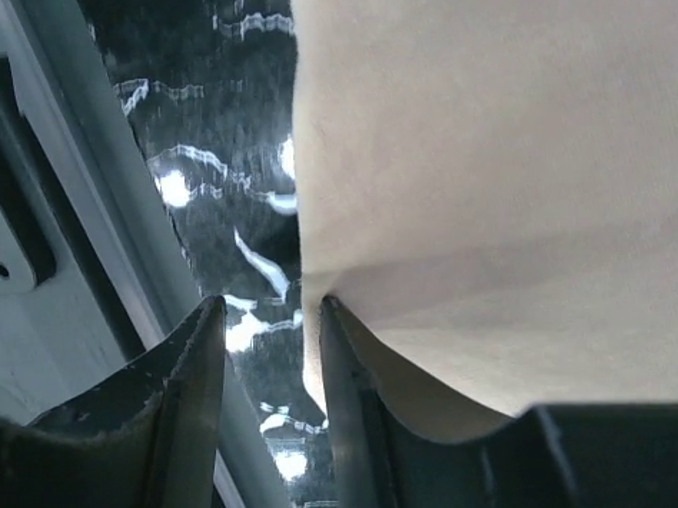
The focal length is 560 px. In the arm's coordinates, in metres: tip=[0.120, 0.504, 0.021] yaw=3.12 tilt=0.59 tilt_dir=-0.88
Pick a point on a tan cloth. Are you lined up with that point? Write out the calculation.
Tan cloth: at (514, 79)
Going straight down, the gripper lands at: (283, 290)
Gap right in the picture ≈ 0.051 m
Gap up in the picture ≈ 0.062 m
Picture right, in the arm's axes = (cos(yaw), sin(yaw)) = (cos(3.12), sin(3.12)) = (-1.000, 0.022)
Picture up, in the arm's axes = (-sin(yaw), cos(yaw)) = (-0.022, -1.000)
Move = gap right × picture right + gap up × picture up = 0.051 × (-1.000, 0.022) + 0.062 × (-0.022, -1.000) = (-0.052, -0.061) m
Target = tip + move = (0.120, 0.504) + (-0.052, -0.061) = (0.068, 0.443) m
Length of the move = √((-0.052)² + (-0.061)²) = 0.080 m
Lined up (within 0.02 m)? 0.080 ≥ 0.02, so no
